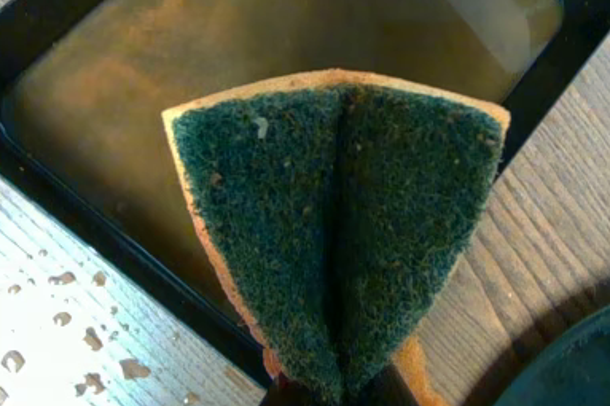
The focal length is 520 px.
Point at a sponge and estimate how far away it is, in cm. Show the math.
Location: (338, 160)
Edge pixels: (215, 267), (489, 185)
Apparent size = √((489 − 215)² + (267 − 185)²) = 286 px
True size ≈ 4.2 cm
Depth = focal length × true size ÷ apparent size = 520 × 4.2 ÷ 286 = 7.6 cm
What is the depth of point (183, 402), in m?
0.233
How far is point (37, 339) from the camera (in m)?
0.214
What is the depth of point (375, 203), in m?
0.078
